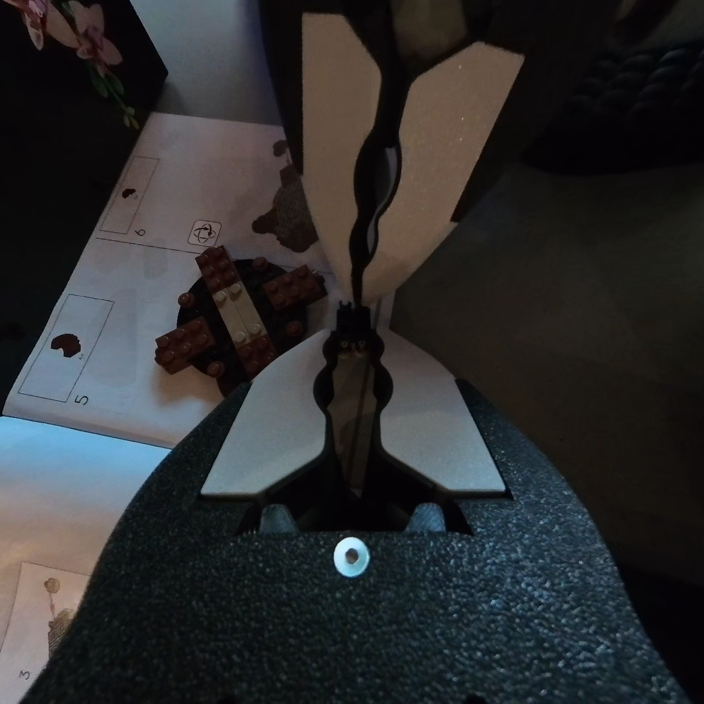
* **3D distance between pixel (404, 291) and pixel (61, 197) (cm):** 18.1
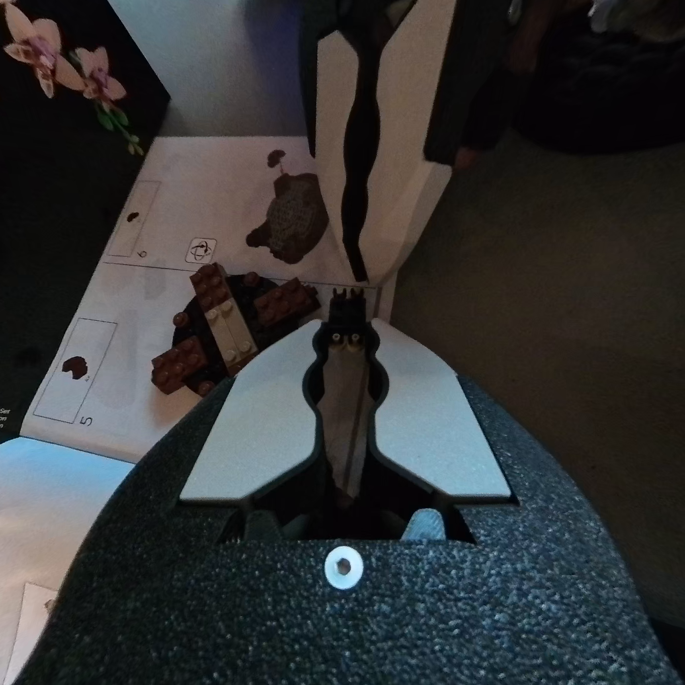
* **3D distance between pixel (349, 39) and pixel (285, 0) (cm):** 19.7
